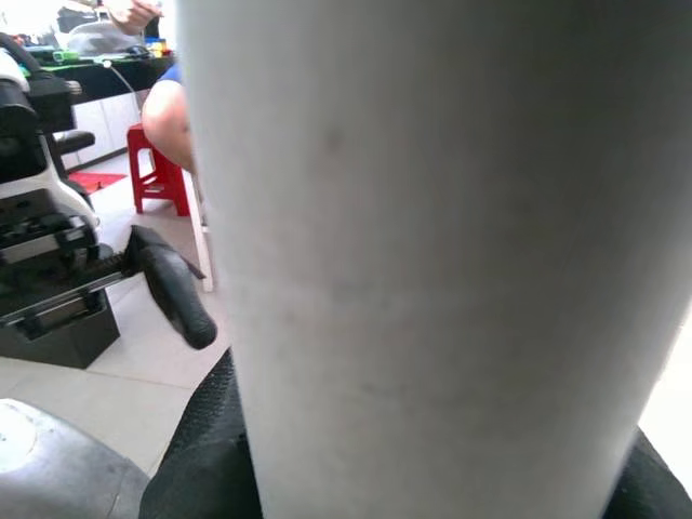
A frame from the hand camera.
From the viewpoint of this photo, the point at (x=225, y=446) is 0.07 m away.
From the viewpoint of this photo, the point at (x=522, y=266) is 0.05 m away.
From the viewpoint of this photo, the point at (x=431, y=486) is 0.06 m away.
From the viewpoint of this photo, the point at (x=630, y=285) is 0.05 m away.
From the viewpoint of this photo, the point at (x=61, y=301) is 0.20 m away.
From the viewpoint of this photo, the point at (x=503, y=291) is 0.05 m away.
